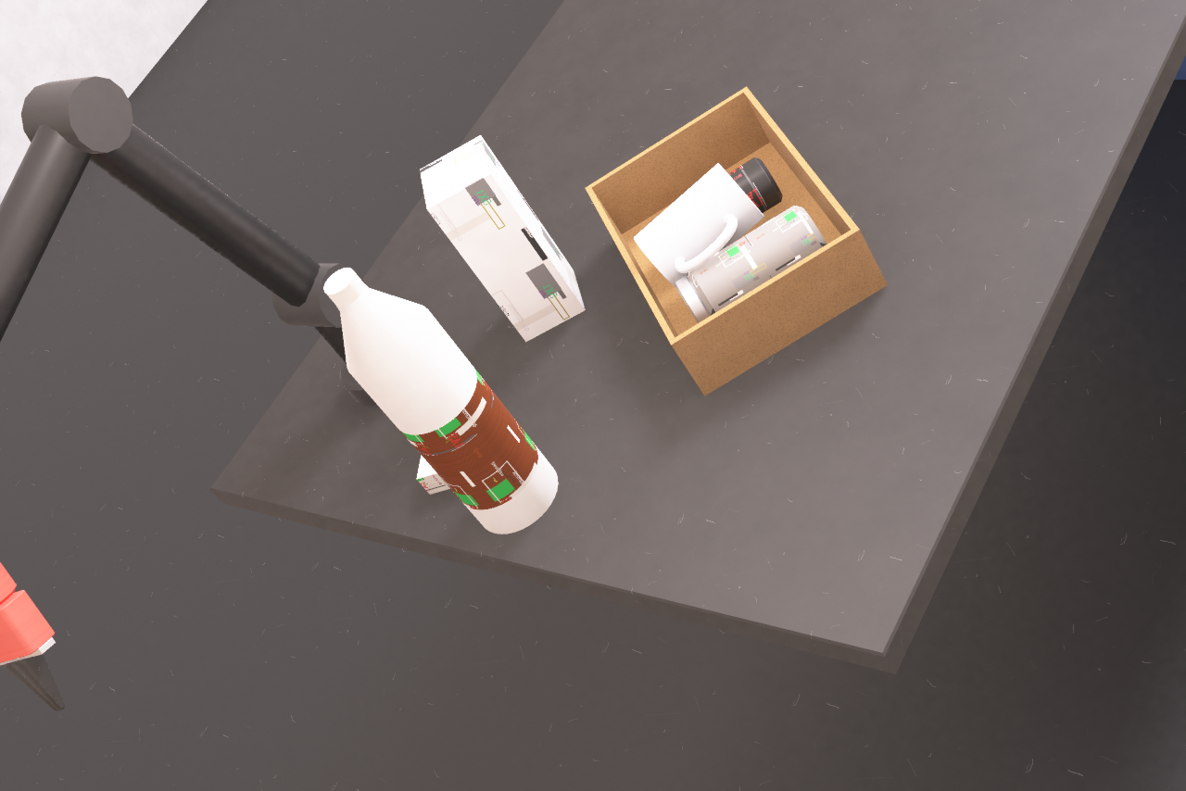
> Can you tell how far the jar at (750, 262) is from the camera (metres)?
1.49m
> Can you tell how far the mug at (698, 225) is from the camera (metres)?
1.53m
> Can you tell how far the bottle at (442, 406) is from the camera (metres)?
1.40m
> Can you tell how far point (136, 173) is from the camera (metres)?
1.47m
